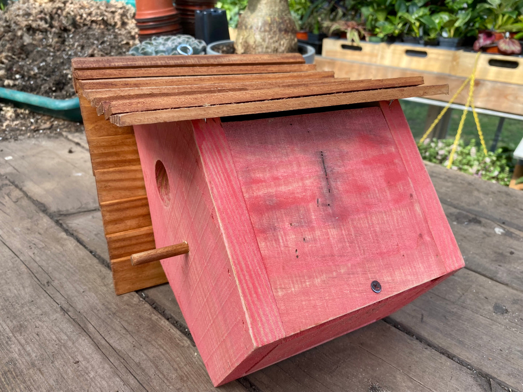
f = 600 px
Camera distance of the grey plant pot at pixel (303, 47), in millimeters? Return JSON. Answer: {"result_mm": 1342}
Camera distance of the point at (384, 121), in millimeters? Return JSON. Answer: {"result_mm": 666}
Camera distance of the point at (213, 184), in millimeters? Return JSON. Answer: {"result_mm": 581}
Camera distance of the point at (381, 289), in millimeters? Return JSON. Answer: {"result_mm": 608}
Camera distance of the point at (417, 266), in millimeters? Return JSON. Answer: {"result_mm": 630}
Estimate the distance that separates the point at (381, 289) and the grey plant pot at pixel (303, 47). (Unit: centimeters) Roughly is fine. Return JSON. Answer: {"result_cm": 85}
